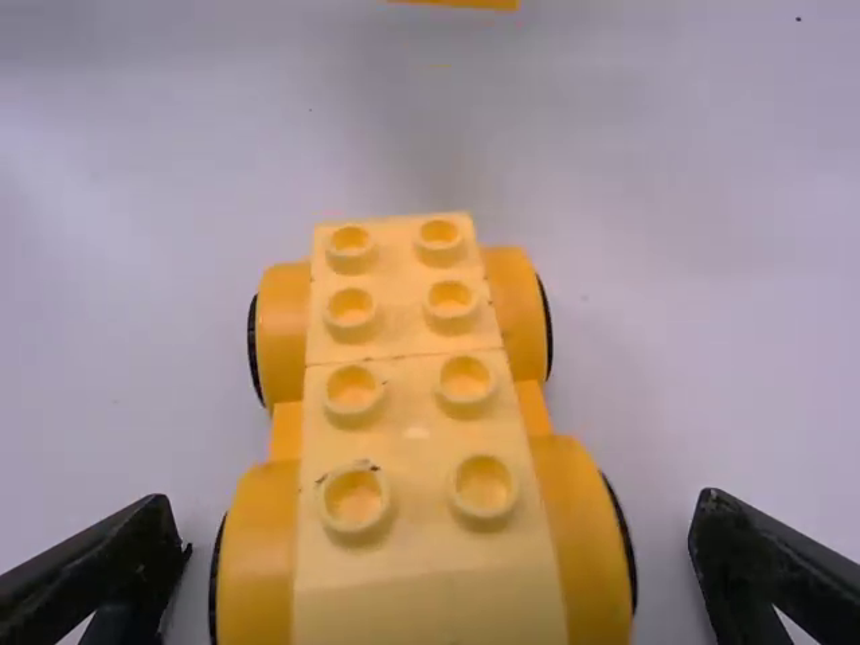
For pointing straight at the black-edged wheel at (x=251, y=309), is the needed shift up or down in the camera frame?
=> Up.
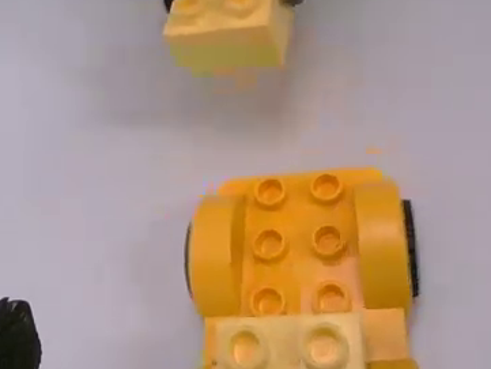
For pointing straight at the pale-yellow block at (x=229, y=22), is the needed shift up or down in the camera frame?
=> Up.
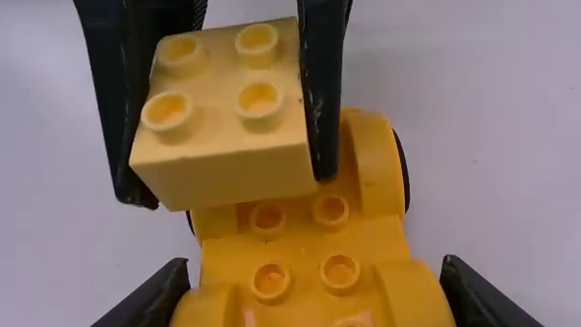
For pointing straight at the square yellow plastic block at (x=221, y=139), is the needed shift up or down in the camera frame?
=> Up.
